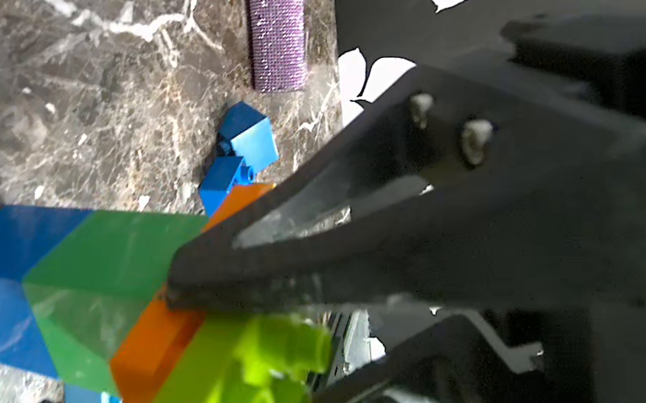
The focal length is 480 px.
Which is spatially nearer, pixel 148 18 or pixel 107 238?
pixel 107 238

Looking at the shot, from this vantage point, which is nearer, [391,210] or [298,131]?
[391,210]

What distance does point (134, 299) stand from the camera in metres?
0.10

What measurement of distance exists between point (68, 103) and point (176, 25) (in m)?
0.10

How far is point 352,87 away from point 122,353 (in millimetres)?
670

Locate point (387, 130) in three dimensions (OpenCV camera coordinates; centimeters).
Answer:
(1.4, -1.6, 11.7)

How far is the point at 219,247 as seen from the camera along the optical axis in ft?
0.33

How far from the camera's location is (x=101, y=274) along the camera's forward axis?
10.7 centimetres

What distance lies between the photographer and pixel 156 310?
0.10 metres

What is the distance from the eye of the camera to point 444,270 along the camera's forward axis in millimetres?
81

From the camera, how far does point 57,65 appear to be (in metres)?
0.16

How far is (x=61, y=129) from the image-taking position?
0.535 feet

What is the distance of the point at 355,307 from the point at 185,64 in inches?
8.09

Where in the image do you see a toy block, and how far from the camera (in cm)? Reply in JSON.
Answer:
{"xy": [105, 264], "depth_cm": 11.1}

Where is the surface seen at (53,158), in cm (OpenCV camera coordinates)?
(-10.0, -1.5, 15.9)

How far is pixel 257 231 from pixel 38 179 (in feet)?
0.33

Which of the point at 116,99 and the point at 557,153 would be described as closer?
the point at 557,153

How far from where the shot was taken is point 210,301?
91 mm
